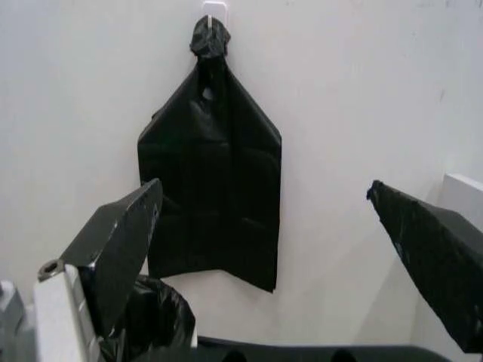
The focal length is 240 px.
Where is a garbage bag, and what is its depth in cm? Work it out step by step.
Location: (210, 145)
Opposite edges: (138, 150), (280, 155)
Size in the image = √((280 - 138)² + (155 - 150)²) = 142 px
Real size ≈ 28.7 cm
Depth = focal length × real size / size in the image = 240 × 28.7 / 142 = 48.5 cm
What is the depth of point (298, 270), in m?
0.569
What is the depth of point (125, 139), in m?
0.554
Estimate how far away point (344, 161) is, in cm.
50.5
